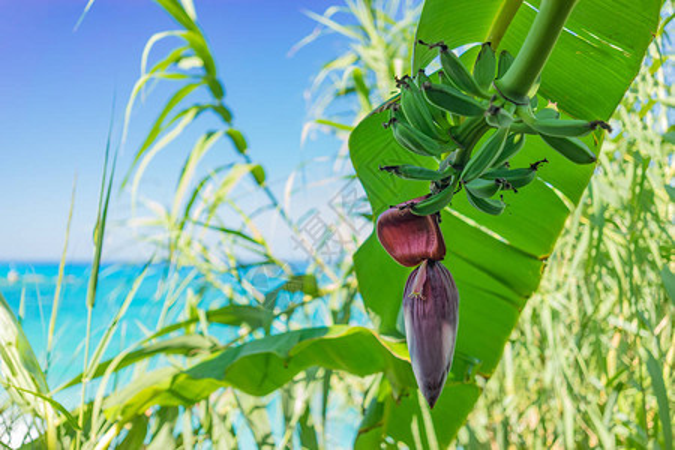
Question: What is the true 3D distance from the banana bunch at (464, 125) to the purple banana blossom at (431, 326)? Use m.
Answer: Roughly 0.285 m in a straight line.

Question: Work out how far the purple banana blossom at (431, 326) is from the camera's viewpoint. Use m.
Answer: About 0.963 m.

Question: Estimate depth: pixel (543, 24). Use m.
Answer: Roughly 0.843 m from the viewpoint.

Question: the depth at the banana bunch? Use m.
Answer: It's 0.985 m away.

